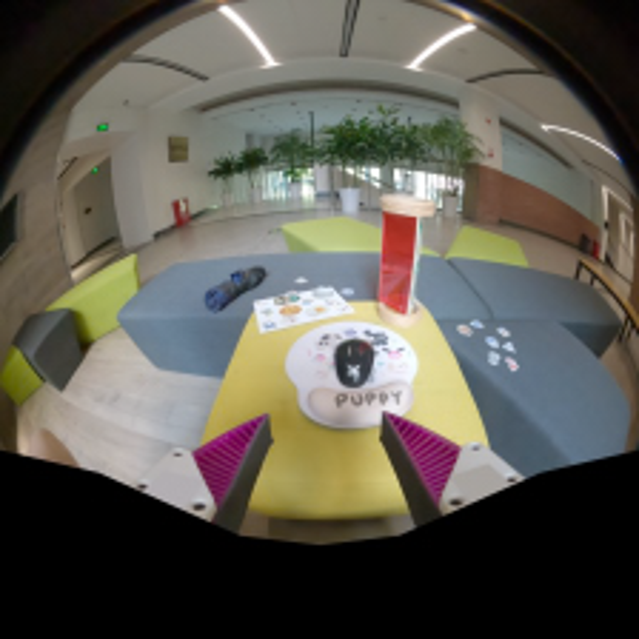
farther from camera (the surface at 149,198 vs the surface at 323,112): The surface at 323,112
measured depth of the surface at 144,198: 11 ft
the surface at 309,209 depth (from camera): 14 ft
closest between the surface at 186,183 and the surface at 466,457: The surface at 466,457
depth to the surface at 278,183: 18 ft
